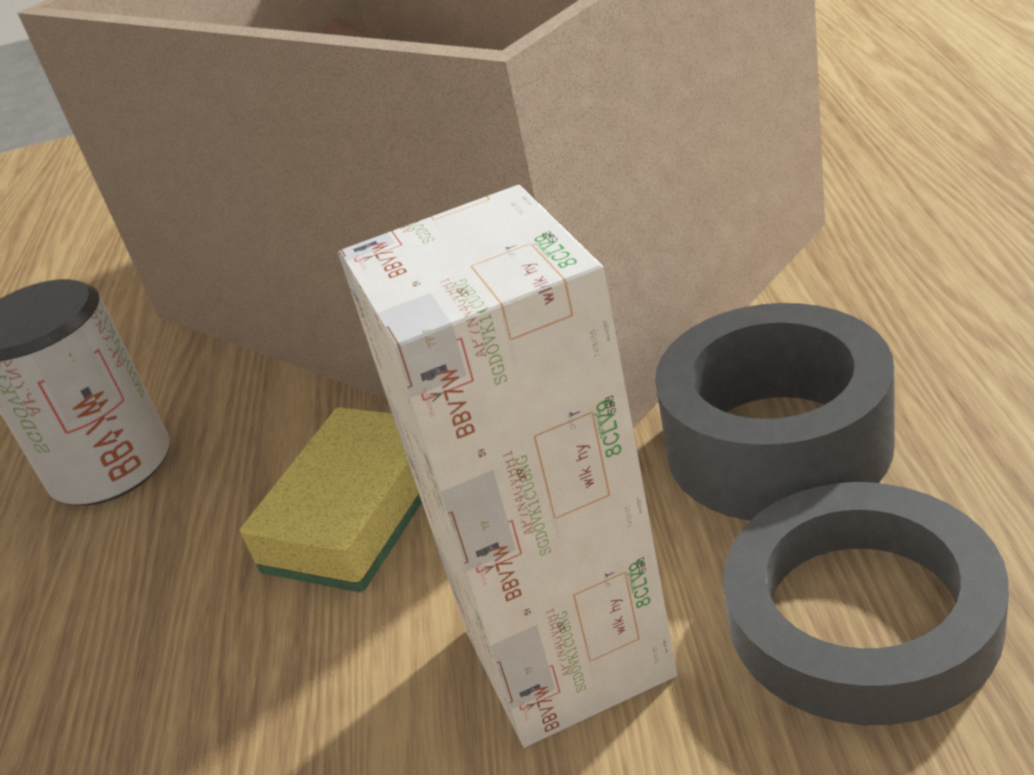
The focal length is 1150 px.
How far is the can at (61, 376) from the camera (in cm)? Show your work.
Real size: about 12.7 cm
Endpoints: (18, 289), (120, 496)
Apparent size = sqrt((120 - 18)^2 + (496 - 289)^2) = 231 px
Depth = focal length * real size / apparent size = 1150 * 12.7 / 231 = 63.2 cm
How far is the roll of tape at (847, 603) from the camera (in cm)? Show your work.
Real size: about 10.7 cm
Endpoints: (725, 603), (1007, 603)
Apparent size = 1007 - 725 = 282 px
Depth = focal length * real size / apparent size = 1150 * 10.7 / 282 = 43.6 cm
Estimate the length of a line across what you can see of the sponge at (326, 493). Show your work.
Real size: about 7.0 cm
Endpoints: (290, 465), (393, 546)
Apparent size = sqrt((393 - 290)^2 + (546 - 465)^2) = 131 px
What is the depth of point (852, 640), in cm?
47.0
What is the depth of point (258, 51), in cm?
55.4
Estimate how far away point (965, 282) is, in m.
0.651
